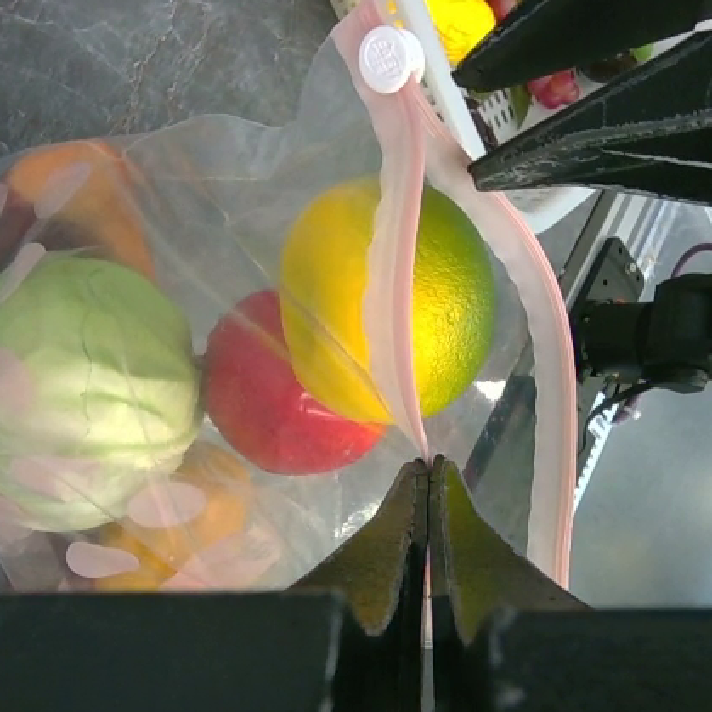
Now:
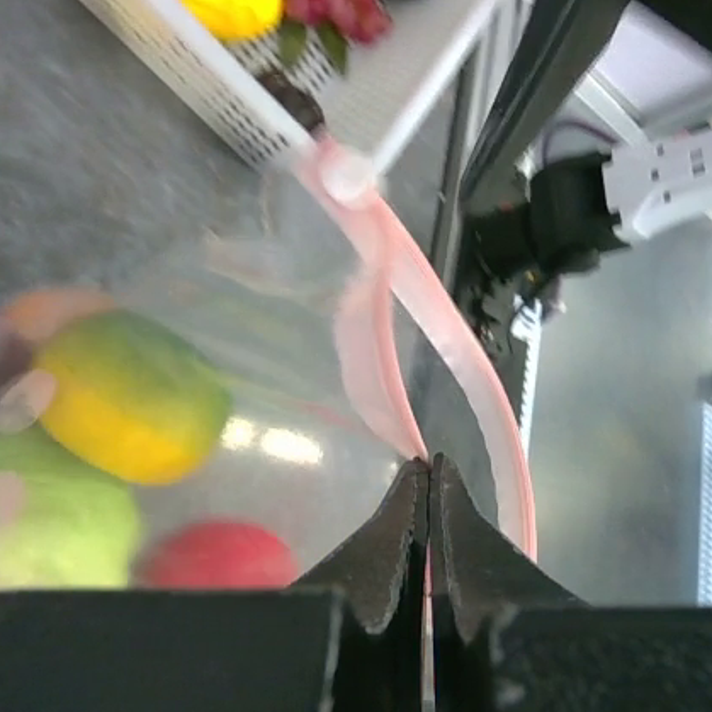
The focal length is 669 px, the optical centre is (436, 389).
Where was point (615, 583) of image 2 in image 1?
hidden
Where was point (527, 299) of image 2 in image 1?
[608, 399]
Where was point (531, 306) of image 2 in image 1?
[609, 406]
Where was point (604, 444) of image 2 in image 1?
[631, 563]
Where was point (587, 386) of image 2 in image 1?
[634, 500]
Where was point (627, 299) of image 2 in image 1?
[695, 429]
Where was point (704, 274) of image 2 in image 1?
out of view
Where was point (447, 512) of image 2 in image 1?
on the gripper
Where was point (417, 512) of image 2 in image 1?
on the gripper
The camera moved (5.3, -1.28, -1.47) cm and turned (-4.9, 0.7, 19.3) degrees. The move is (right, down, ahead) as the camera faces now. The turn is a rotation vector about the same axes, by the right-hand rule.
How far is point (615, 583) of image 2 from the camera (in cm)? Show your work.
In image 1: hidden, so can't triangulate
Depth by eye ≈ 70.1 cm
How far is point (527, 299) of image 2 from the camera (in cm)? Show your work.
In image 1: (608, 399)
Lens distortion: small
Corrected for the turn = (608, 399) rotated by (4.9, -0.7, -19.3) degrees = (585, 287)
Disparity in x = 585 − 527 = 58 px
Pixels from centre = 585 − 436 = 149 px
Depth = (focal length × move right − pixels from centre × move ahead) / disparity = (669 × 5.3 − 149 × (-1.47)) / 58 = (3545.7 − (-219.03)) / 58 = 3764.73 / 58 = 64.9 cm
